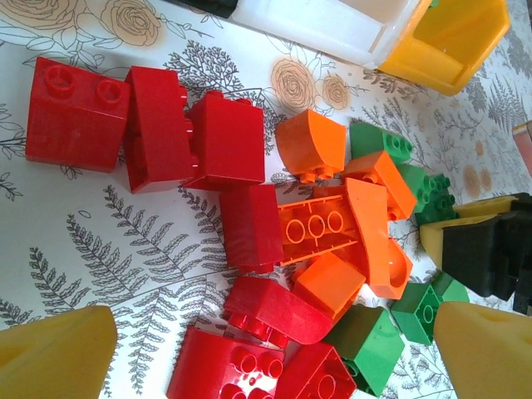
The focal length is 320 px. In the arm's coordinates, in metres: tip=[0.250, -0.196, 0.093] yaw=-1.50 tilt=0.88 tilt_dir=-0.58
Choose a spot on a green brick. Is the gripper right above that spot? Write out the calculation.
Green brick: at (366, 340)
Going straight down, the gripper lands at: (177, 299)
Gap right in the picture: about 0.101 m
Gap up in the picture: about -0.027 m
Picture right, in the arm's axes = (cos(yaw), sin(yaw)) = (cos(-1.50), sin(-1.50)) = (0.071, -0.997)
Picture up, in the arm's axes = (-sin(yaw), cos(yaw)) = (0.997, 0.071)
Move = gap right * picture right + gap up * picture up = 0.101 * (0.071, -0.997) + (-0.027) * (0.997, 0.071) = (-0.020, -0.103) m
Goal = tip + move = (0.250, -0.196) + (-0.020, -0.103) = (0.230, -0.299) m
Length of the move = sqrt((-0.020)^2 + (-0.103)^2) = 0.105 m
Lined up (within 0.02 m)? 0.105 >= 0.02, so no
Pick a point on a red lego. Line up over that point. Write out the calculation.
Red lego: at (78, 105)
Going straight down, the gripper lands at: (177, 299)
Gap right in the picture: about -0.052 m
Gap up in the picture: about 0.073 m
Picture right, in the arm's axes = (cos(yaw), sin(yaw)) = (cos(-1.50), sin(-1.50)) = (0.071, -0.997)
Picture up, in the arm's axes = (-sin(yaw), cos(yaw)) = (0.997, 0.071)
Move = gap right * picture right + gap up * picture up = -0.052 * (0.071, -0.997) + 0.073 * (0.997, 0.071) = (0.069, 0.057) m
Goal = tip + move = (0.250, -0.196) + (0.069, 0.057) = (0.319, -0.139) m
Length of the move = sqrt(0.069^2 + 0.057^2) = 0.089 m
Already lined up (within 0.02 m)? 0.089 >= 0.02, so no
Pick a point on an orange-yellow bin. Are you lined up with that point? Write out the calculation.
Orange-yellow bin: at (447, 39)
Going straight down, the gripper lands at: (177, 299)
Gap right in the picture: about 0.241 m
Gap up in the picture: about 0.228 m
Picture right, in the arm's axes = (cos(yaw), sin(yaw)) = (cos(-1.50), sin(-1.50)) = (0.071, -0.997)
Picture up, in the arm's axes = (-sin(yaw), cos(yaw)) = (0.997, 0.071)
Move = gap right * picture right + gap up * picture up = 0.241 * (0.071, -0.997) + 0.228 * (0.997, 0.071) = (0.244, -0.224) m
Goal = tip + move = (0.250, -0.196) + (0.244, -0.224) = (0.494, -0.420) m
Length of the move = sqrt(0.244^2 + (-0.224)^2) = 0.331 m
Lined up (within 0.02 m)? 0.331 >= 0.02, so no
